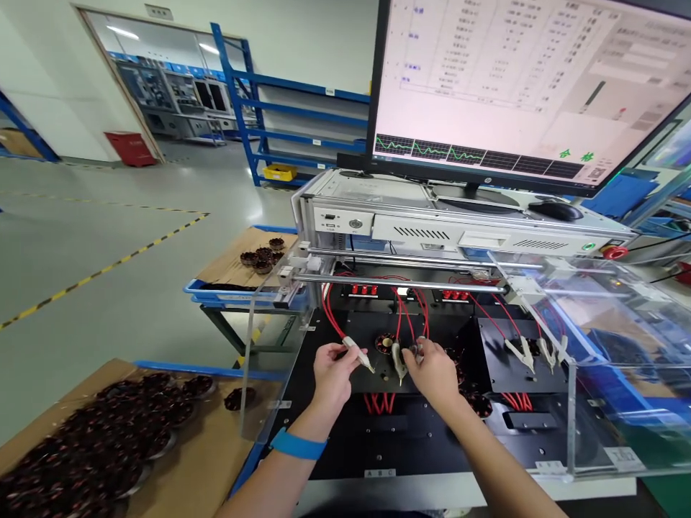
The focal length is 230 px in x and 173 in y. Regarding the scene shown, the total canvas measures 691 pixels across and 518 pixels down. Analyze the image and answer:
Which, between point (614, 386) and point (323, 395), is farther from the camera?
point (614, 386)

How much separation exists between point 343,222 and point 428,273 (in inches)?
21.56

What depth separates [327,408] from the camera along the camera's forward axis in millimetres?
313

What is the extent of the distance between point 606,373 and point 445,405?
1.523 ft

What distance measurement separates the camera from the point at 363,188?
475 mm

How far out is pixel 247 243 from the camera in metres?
1.073

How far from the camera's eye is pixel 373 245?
101.5 centimetres

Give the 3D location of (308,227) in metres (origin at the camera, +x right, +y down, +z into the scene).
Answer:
(-0.064, -0.078, 0.447)

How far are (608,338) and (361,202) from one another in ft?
2.564

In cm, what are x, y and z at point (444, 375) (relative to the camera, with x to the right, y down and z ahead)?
(14.6, 23.0, 30.6)

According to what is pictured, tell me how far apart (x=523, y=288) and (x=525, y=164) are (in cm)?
32.3

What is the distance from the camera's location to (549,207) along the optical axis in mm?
401

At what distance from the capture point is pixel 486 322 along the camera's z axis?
47.8 cm

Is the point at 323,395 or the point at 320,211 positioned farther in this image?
the point at 320,211

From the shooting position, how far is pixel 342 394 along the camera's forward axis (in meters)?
0.337

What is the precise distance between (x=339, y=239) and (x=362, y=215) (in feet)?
1.286

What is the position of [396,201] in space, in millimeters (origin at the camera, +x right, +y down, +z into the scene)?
(97, -144, 418)

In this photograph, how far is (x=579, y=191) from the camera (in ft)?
1.313

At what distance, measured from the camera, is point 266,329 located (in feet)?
4.722

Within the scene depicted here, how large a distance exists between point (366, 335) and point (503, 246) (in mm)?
370
